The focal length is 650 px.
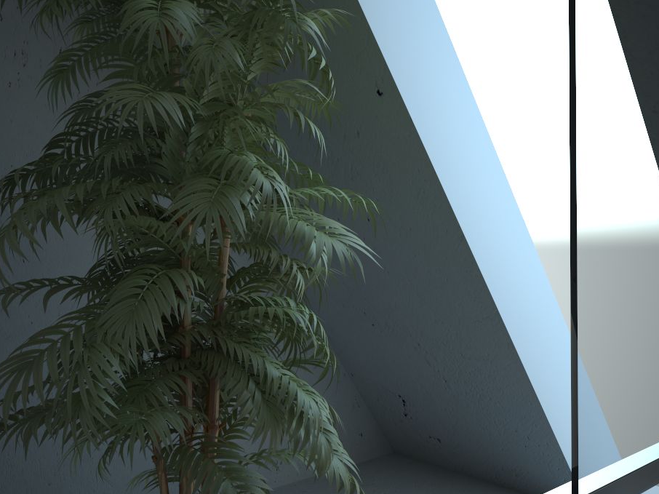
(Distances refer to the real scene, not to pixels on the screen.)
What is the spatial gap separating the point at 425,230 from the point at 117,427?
1.35 m

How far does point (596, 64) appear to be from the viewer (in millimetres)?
465

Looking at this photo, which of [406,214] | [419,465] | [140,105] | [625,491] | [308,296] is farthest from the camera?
[419,465]

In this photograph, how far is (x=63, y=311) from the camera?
2.39 m

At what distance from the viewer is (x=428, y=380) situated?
9.51 feet

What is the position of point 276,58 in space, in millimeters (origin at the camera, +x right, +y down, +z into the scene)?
(-122, -430, 1469)

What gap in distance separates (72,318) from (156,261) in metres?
0.27

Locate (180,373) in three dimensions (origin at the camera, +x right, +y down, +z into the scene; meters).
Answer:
(-0.32, 0.27, 1.40)

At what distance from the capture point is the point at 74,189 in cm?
129

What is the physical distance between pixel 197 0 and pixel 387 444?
2.72 meters

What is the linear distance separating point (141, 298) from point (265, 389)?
0.33 m

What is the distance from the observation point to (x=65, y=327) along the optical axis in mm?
1263

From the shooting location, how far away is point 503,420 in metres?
2.72

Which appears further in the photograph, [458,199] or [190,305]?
[458,199]

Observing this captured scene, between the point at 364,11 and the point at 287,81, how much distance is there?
0.71 metres

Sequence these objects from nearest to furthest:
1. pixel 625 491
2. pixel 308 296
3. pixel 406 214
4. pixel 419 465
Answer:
pixel 625 491, pixel 406 214, pixel 308 296, pixel 419 465

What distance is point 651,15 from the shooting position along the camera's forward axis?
0.53 m

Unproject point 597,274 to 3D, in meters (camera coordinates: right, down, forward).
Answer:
(0.19, 0.02, 0.46)

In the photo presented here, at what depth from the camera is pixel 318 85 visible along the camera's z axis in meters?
2.17

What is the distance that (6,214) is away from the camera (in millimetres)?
2260

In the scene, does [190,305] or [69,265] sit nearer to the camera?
[190,305]

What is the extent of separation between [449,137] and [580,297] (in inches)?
68.7

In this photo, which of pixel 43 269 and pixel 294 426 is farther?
pixel 43 269
